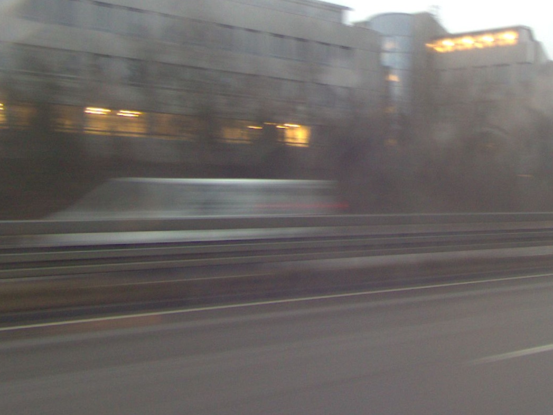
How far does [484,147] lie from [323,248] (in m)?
32.2

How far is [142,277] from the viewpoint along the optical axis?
8828mm

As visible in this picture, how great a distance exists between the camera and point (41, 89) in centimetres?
2517

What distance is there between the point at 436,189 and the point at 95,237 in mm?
30937

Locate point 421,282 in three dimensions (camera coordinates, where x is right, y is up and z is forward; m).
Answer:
(2.50, -1.25, 8.74)

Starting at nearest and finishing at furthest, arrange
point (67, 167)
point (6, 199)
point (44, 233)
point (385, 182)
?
point (44, 233)
point (6, 199)
point (67, 167)
point (385, 182)

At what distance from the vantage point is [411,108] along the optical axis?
1307 inches

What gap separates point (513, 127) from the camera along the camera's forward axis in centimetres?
3633

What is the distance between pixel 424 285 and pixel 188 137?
20167 millimetres

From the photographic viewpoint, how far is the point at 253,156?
30011mm

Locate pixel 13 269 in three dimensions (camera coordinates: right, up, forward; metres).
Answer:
(-3.41, -0.77, 7.49)

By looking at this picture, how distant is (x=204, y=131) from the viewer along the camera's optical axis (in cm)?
2927

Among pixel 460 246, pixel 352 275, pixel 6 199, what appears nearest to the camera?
pixel 352 275

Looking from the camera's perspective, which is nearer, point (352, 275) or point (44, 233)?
point (44, 233)

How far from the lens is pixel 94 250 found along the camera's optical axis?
7875 mm

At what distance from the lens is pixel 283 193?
12.1m

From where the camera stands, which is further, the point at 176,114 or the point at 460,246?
the point at 176,114

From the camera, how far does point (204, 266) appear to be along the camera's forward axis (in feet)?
27.5

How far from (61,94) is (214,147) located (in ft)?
24.9

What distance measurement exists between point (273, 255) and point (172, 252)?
1627mm

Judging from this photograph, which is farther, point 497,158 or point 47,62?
point 497,158

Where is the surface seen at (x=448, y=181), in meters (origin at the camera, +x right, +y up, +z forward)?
(13.07, 1.85, 37.97)

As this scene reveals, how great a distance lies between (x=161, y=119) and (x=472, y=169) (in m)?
23.2
